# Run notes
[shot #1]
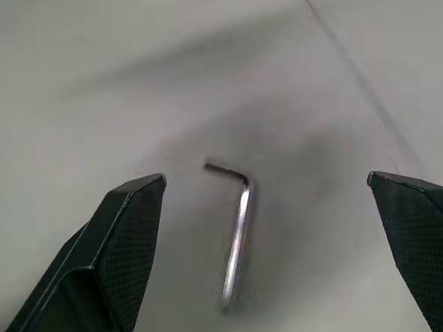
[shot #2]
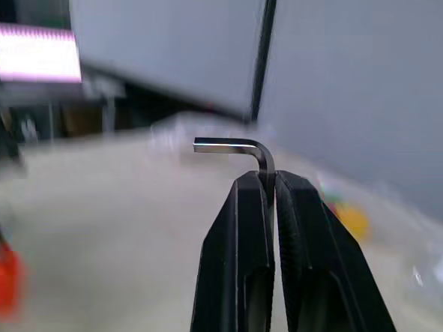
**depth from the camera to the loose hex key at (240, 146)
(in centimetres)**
10.2 cm.

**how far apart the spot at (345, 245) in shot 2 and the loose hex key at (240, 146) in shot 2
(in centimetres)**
5.0 cm.

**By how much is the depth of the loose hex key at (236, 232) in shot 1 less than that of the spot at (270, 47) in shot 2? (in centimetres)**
75.2 cm.

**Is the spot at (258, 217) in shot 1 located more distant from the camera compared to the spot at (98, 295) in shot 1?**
Yep.

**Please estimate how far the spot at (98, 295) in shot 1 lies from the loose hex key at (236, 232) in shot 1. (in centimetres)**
8.2 cm.

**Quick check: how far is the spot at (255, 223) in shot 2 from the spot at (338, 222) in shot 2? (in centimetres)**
2.0 cm.

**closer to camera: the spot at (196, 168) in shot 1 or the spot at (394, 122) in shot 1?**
The spot at (196, 168) in shot 1.

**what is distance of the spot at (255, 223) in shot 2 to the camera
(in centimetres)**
6.6 cm.

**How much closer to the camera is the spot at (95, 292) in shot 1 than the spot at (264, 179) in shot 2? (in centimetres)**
3.6 cm.

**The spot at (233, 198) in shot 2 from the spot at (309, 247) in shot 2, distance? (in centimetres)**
2.2 cm.

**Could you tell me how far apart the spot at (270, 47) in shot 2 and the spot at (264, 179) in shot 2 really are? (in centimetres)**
88.0 cm.

